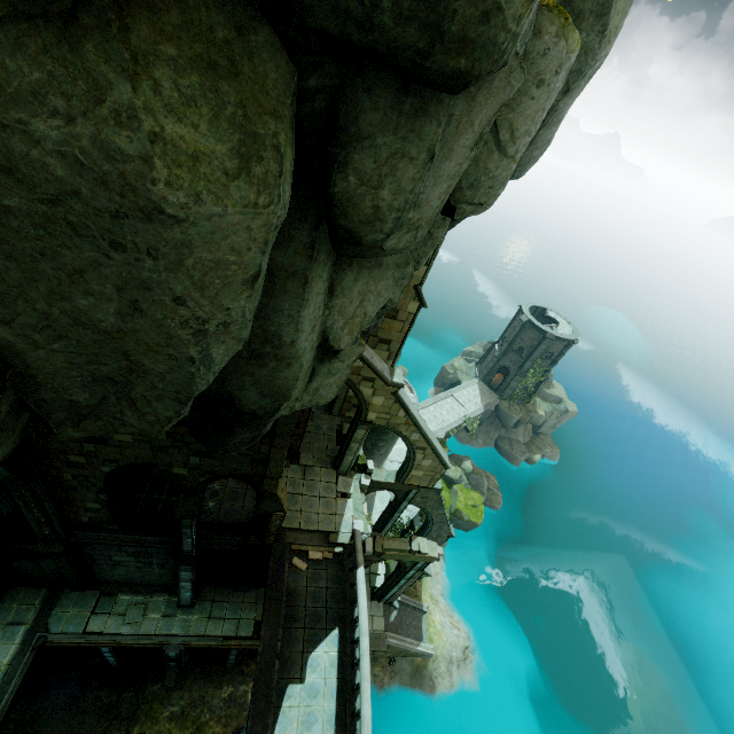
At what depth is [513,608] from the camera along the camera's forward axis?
36.5m

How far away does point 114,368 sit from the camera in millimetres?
4473

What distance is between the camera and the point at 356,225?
173 inches

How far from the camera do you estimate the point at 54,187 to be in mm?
2730

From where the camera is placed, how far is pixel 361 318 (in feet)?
23.6

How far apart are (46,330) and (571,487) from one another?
199ft

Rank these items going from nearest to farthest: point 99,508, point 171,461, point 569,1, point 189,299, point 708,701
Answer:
point 189,299 → point 569,1 → point 171,461 → point 99,508 → point 708,701

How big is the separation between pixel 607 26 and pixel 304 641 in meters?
19.6

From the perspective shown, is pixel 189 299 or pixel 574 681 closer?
pixel 189 299

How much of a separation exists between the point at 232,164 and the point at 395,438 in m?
25.3

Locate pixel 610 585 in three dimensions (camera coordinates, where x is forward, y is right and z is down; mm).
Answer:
(42938, 28513, 25561)

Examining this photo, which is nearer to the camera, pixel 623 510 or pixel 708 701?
pixel 708 701

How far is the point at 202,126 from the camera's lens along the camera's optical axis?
2797 millimetres

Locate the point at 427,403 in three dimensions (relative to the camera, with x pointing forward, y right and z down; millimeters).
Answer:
(39562, 6491, 3894)

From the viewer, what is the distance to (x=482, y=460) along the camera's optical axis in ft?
145

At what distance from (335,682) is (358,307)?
48.6 ft

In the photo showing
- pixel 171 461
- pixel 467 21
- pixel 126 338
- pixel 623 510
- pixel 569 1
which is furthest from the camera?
pixel 623 510

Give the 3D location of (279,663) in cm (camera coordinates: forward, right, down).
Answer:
(1379, -330, 1114)

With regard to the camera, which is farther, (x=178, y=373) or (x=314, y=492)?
(x=314, y=492)

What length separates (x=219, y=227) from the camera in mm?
3270

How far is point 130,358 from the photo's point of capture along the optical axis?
4234 mm

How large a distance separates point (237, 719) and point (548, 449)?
40.4 meters

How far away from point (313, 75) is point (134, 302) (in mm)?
2673
